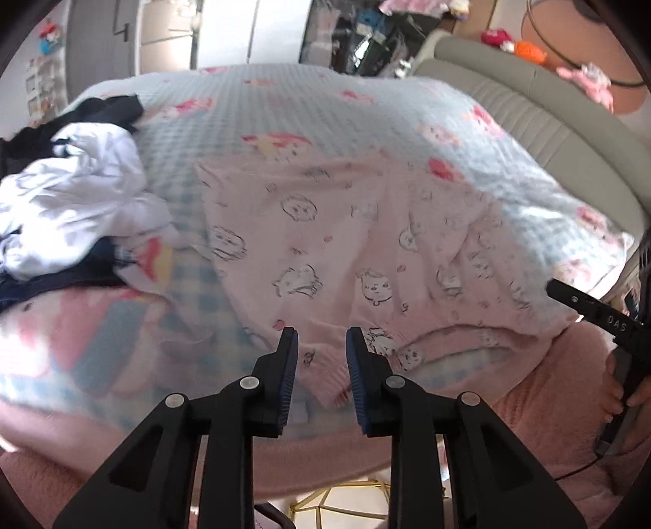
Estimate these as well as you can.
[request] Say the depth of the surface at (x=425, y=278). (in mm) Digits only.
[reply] 227
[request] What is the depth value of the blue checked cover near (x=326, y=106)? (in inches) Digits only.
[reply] 23.2
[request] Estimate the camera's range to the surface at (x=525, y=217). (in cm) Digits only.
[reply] 39.3
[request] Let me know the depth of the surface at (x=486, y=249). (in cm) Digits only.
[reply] 29.8
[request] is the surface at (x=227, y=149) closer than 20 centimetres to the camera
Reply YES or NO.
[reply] NO.
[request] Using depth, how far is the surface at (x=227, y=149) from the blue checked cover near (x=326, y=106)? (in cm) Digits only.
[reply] 39.2
